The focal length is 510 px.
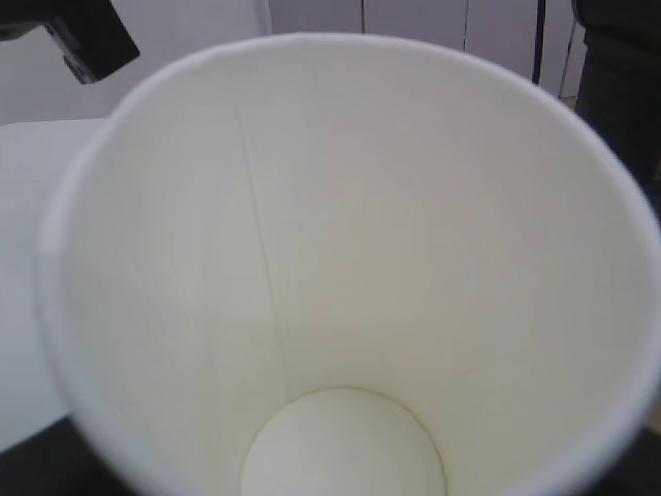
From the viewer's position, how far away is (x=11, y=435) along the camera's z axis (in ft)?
0.96

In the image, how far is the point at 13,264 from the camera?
421 millimetres

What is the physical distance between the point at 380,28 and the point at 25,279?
1.36 meters

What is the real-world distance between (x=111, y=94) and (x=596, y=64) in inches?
26.36

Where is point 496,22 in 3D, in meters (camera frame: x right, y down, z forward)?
(0.495, -0.624, 1.530)

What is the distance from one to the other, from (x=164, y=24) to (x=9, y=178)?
1.412 ft

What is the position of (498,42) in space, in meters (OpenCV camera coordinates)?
(0.516, -0.579, 1.575)

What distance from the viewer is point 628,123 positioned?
0.33m

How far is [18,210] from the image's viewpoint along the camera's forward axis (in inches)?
19.02

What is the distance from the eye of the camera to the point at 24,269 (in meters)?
0.41

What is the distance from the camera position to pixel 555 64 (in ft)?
5.40

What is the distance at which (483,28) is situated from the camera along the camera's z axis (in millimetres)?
1544

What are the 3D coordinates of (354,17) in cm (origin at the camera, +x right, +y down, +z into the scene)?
(6.9, -61.4, 146.4)

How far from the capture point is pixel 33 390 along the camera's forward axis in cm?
31.9

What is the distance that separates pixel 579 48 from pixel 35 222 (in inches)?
64.86

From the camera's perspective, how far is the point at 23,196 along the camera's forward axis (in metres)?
0.50
